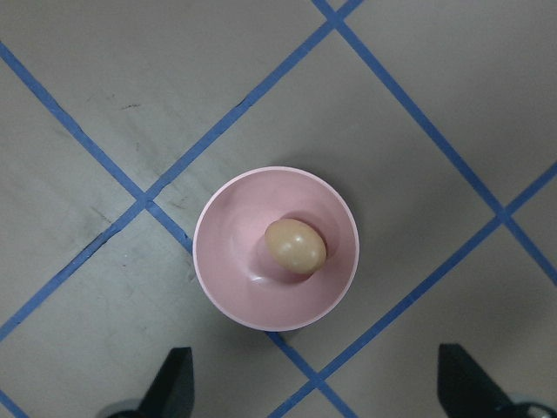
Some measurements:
Prompt: How far forward of the tool tip is the egg, along the tool axis (inches)?
Response: 7

